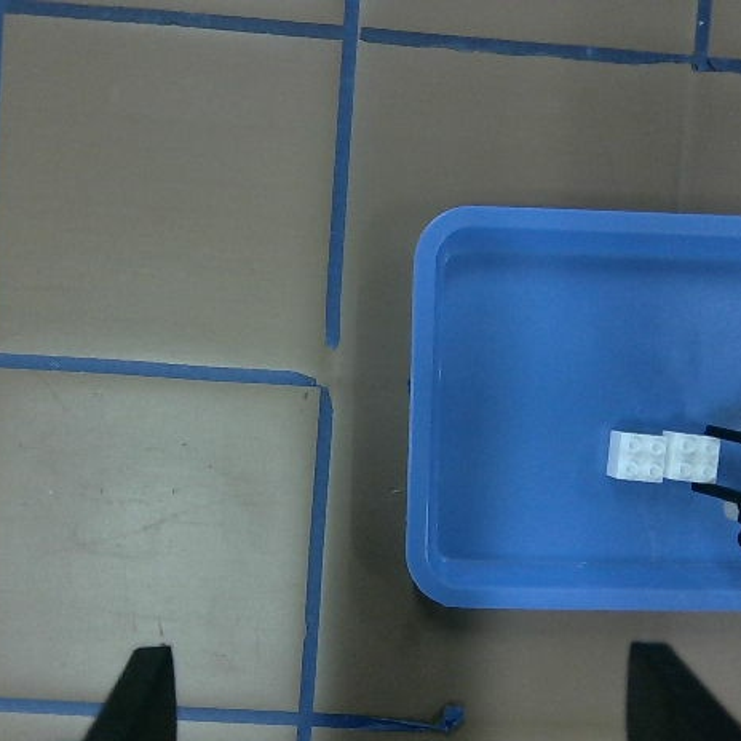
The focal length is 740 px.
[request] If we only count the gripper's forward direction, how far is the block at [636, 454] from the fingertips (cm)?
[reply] 34.1 cm.
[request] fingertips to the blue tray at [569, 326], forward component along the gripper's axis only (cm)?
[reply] 36.7 cm ahead.
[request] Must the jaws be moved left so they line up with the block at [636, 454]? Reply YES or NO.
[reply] NO
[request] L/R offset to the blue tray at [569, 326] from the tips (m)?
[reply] Just about 0.143 m right.
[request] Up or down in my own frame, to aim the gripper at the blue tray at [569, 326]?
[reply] Shift up.
